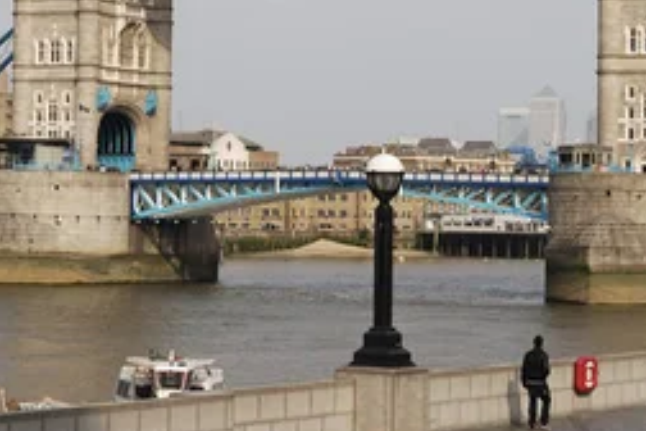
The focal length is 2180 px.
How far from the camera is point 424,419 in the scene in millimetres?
23330

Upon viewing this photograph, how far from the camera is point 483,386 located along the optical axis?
2513cm

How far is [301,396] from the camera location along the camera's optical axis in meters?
22.5

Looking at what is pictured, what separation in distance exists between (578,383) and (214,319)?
47.1 metres

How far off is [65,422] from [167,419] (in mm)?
1334

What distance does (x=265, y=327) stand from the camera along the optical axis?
69853 mm

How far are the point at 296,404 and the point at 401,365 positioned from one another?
150 centimetres

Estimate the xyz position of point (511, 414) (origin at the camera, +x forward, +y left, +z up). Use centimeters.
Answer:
(2548, -220, -232)

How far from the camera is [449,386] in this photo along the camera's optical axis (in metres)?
24.6

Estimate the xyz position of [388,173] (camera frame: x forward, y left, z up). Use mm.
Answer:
(24061, -722, 467)

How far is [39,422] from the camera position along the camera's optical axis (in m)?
19.5

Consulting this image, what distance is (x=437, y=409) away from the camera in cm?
2438

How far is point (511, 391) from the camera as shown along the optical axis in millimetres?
25582

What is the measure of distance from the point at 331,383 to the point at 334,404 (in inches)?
10.4

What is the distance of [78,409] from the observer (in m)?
20.1

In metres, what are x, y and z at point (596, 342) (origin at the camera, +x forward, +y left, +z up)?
(61.57, -7.70, -3.58)

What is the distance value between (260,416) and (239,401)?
0.38 meters
